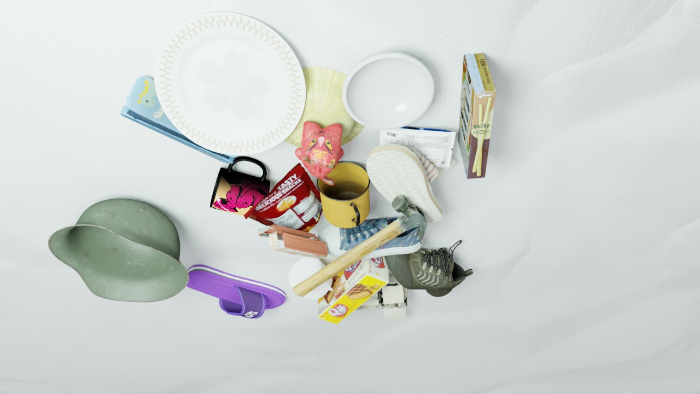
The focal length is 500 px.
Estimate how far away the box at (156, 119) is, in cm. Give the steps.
Edges: (123, 106), (234, 157)
Real size across the view ≈ 21.8 cm
Size in the image = sqrt((234 - 123)^2 + (157 - 106)^2) = 122 px
Depth = focal length * real size / size in the image = 500 * 21.8 / 122 = 89.3 cm
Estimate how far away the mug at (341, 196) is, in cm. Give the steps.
Edges: (344, 161), (344, 228)
Real size across the view ≈ 13.1 cm
Size in the image = 228 - 161 = 67 px
Depth = focal length * real size / size in the image = 500 * 13.1 / 67 = 97.8 cm
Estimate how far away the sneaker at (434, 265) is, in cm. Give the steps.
Edges: (401, 284), (472, 269)
Real size across the view ≈ 16.8 cm
Size in the image = sqrt((472 - 401)^2 + (284 - 269)^2) = 73 px
Depth = focal length * real size / size in the image = 500 * 16.8 / 73 = 115.1 cm
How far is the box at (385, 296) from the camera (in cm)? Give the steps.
Edges: (392, 275), (359, 309)
Real size across the view ≈ 12.6 cm
Size in the image = sqrt((392 - 359)^2 + (309 - 275)^2) = 47 px
Depth = focal length * real size / size in the image = 500 * 12.6 / 47 = 134.0 cm
